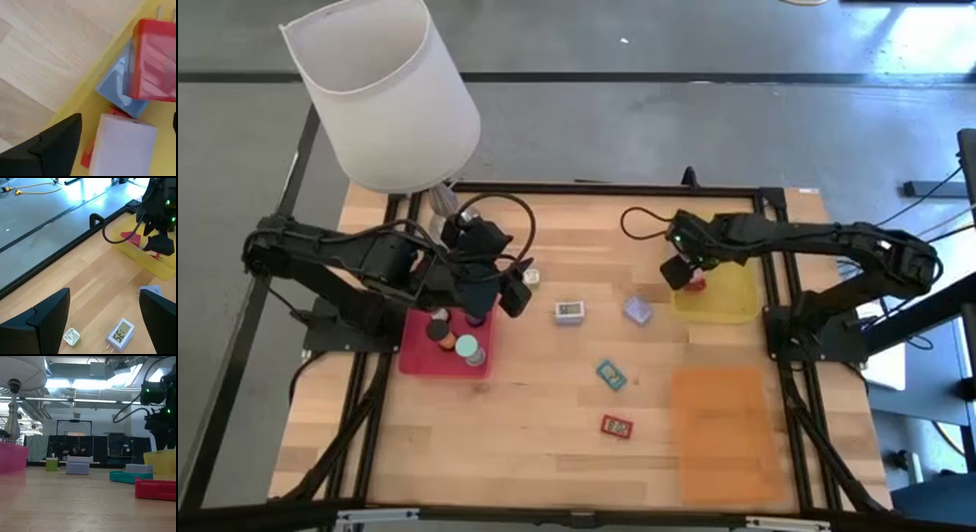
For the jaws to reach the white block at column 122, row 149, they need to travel 0.2 in left, 0.8 in down and 0.1 in back.
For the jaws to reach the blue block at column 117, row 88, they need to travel 0.3 in left, 0.5 in up and 1.2 in forward.
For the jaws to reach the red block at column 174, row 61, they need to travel 1.2 in right, 1.4 in up and 0.7 in forward.
